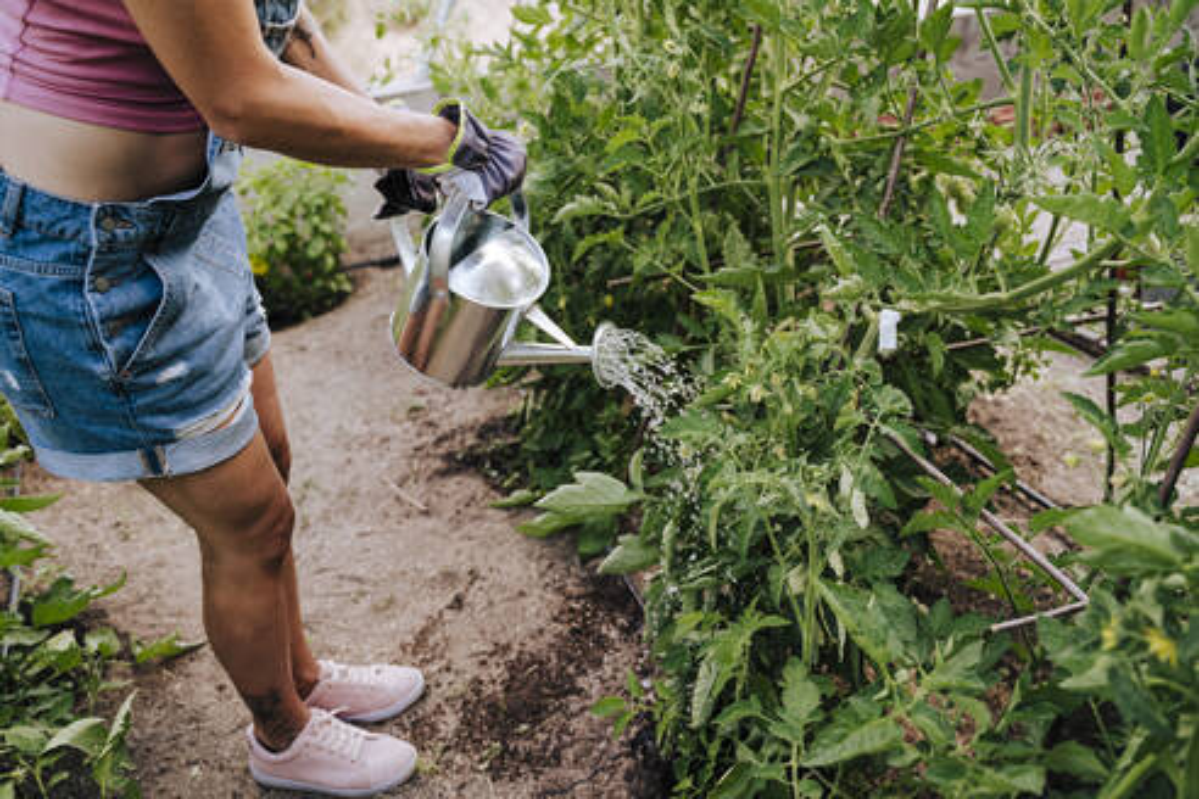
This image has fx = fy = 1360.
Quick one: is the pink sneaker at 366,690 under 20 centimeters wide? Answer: Yep.
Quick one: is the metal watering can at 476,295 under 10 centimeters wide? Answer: Nope.
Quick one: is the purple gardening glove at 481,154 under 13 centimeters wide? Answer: Yep.
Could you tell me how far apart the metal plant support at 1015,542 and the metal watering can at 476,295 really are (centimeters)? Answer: 77.3
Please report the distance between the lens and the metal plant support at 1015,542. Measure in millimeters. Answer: 1669
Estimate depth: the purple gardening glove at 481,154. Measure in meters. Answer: 1.785
